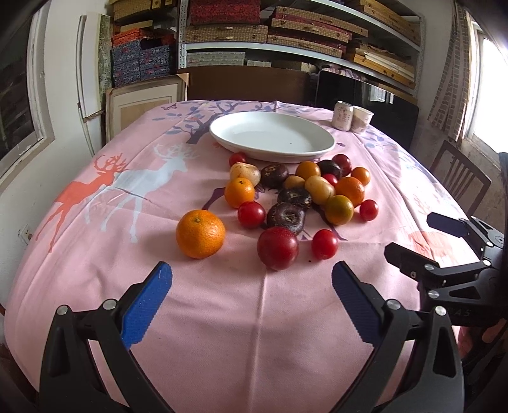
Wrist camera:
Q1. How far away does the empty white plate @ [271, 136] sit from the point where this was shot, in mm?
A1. Roughly 407 millimeters

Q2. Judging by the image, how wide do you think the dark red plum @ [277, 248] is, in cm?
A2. Roughly 3.6 centimeters

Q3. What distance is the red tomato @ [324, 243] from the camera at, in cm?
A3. Roughly 17.8 centimeters

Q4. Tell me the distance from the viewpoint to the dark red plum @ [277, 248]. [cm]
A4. Roughly 16.2 centimeters

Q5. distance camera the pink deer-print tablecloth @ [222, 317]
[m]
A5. Roughly 0.138 meters

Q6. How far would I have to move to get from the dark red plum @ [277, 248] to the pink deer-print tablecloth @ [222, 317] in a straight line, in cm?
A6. Roughly 7.4 centimeters

